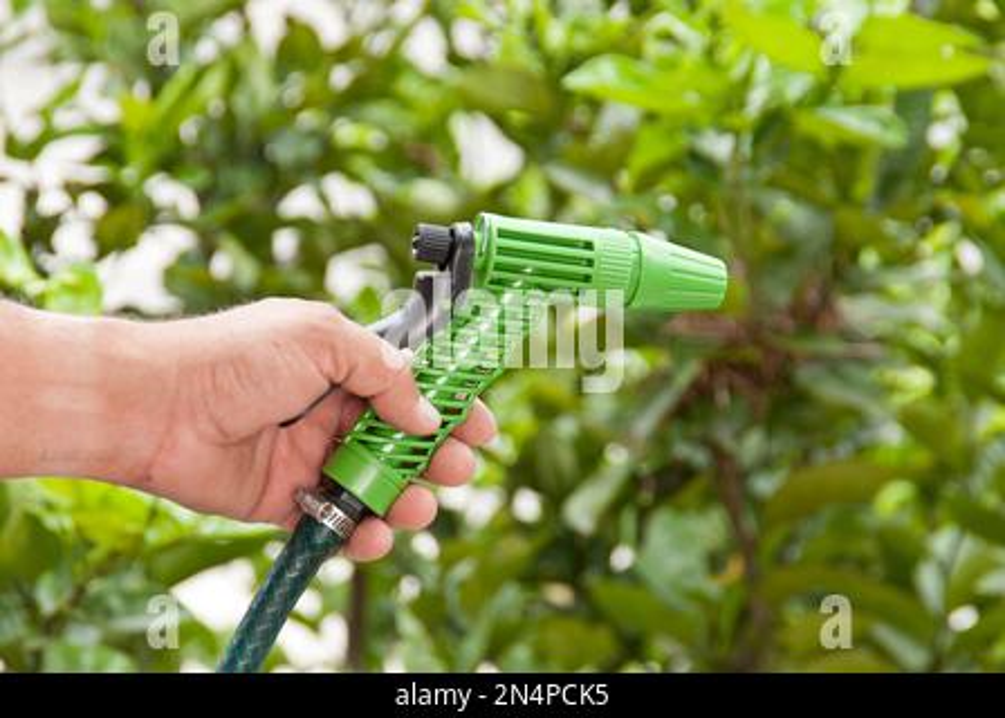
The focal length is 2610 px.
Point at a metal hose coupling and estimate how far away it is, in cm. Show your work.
Position in the image: (330, 510)
Opposite edges: (297, 492), (357, 521)
Apparent size = sqrt((357 - 297)^2 + (521 - 492)^2) = 67 px
True size ≈ 2.9 cm
Distance from the camera = focal length * true size / apparent size = 2610 * 2.9 / 67 = 113.0 cm
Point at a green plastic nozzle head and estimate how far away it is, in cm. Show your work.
Position in the image: (595, 263)
Opposite edges: (476, 247), (725, 283)
Apparent size = sqrt((725 - 476)^2 + (283 - 247)^2) = 252 px
True size ≈ 10.7 cm
Distance from the camera = focal length * true size / apparent size = 2610 * 10.7 / 252 = 110.8 cm
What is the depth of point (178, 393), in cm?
121.7
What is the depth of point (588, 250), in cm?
110.6
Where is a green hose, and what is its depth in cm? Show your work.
Position in the image: (279, 595)
Opposite edges: (232, 672), (324, 526)
Apparent size = sqrt((324 - 232)^2 + (672 - 526)^2) = 173 px
True size ≈ 7.4 cm
Distance from the camera = focal length * true size / apparent size = 2610 * 7.4 / 173 = 111.6 cm
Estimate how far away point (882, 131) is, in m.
1.451
